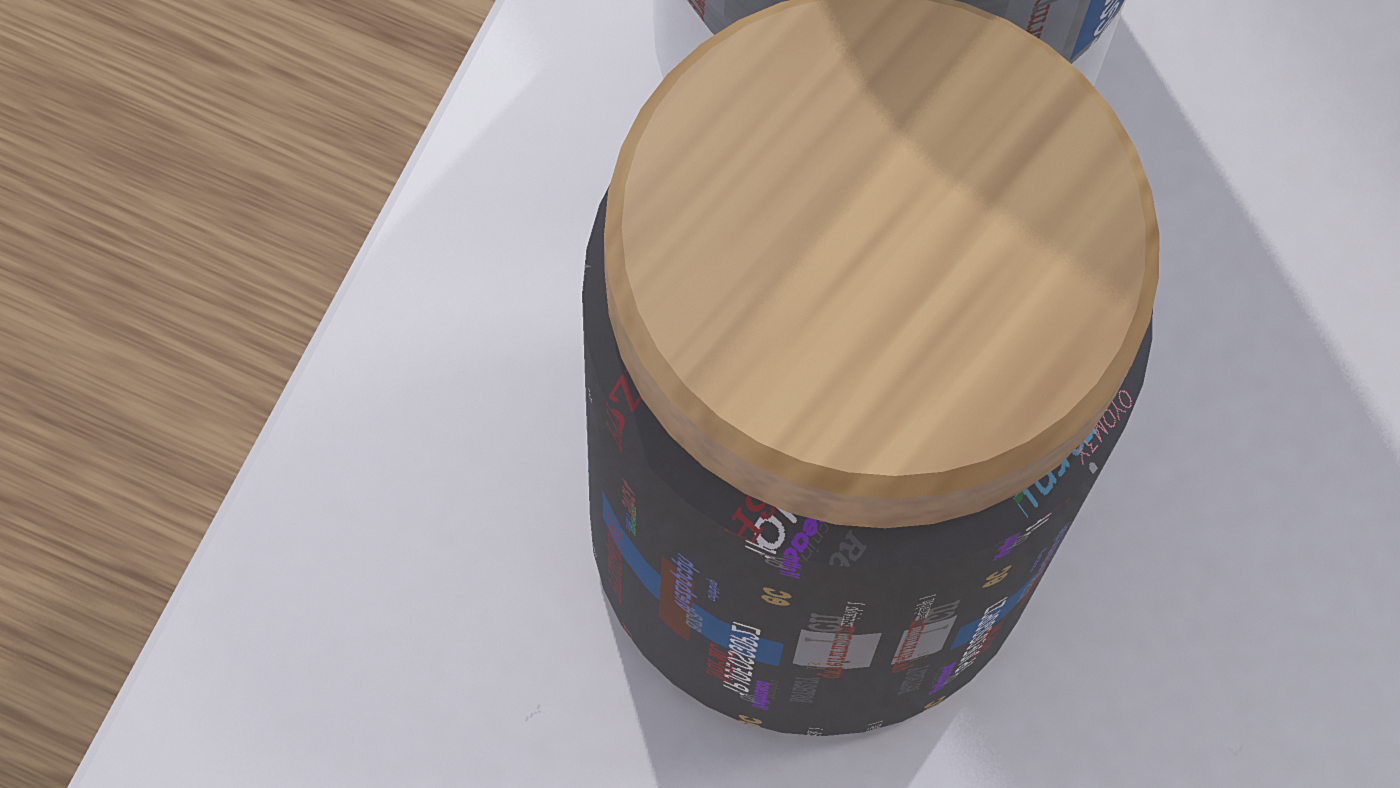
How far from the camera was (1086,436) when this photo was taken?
0.298 meters

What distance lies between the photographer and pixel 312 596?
394 mm

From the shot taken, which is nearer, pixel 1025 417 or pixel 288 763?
pixel 1025 417

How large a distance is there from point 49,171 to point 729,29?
3.103 feet

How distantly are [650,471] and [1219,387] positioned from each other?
0.458ft

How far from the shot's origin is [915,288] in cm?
29.0

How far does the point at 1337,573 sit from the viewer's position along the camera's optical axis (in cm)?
40.0

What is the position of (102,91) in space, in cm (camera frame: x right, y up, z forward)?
(-28.4, 14.4, 121.0)

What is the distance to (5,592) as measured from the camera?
112.3 centimetres

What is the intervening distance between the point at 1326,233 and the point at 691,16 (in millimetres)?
114

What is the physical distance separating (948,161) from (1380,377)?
143 mm

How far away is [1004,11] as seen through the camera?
1.160 feet

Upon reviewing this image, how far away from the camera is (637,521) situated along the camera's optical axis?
32.9 centimetres

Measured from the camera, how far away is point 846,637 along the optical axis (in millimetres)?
329

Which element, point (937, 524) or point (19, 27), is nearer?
point (937, 524)

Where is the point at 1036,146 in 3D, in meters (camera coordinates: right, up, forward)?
(0.039, 0.029, 0.297)

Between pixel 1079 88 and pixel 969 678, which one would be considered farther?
pixel 969 678
